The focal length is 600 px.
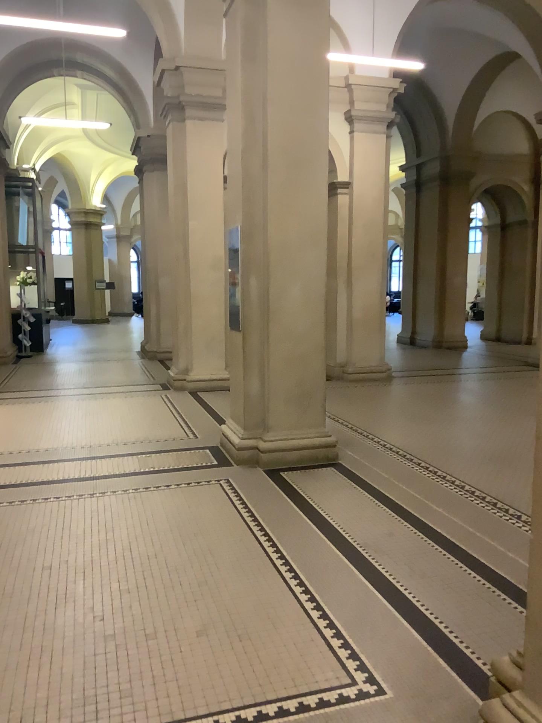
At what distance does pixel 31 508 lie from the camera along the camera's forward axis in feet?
13.6

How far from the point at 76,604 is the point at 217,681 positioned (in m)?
0.92

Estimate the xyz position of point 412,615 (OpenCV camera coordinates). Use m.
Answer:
(0.67, 1.22, 2.80)

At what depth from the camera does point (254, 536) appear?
367 centimetres

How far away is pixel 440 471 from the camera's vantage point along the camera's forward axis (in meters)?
4.86

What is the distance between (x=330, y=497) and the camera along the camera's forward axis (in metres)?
4.36

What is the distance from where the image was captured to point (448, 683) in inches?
91.3

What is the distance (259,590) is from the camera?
302cm

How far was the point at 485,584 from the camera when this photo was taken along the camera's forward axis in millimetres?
3092

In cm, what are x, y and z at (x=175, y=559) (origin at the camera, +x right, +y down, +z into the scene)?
(-53, 115, 336)

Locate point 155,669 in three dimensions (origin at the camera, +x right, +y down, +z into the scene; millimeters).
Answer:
(-459, 1265, 2402)

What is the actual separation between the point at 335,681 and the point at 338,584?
0.76 m

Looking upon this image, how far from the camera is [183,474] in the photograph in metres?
4.86

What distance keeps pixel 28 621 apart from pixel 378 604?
1.64 m

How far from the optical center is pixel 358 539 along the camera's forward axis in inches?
143
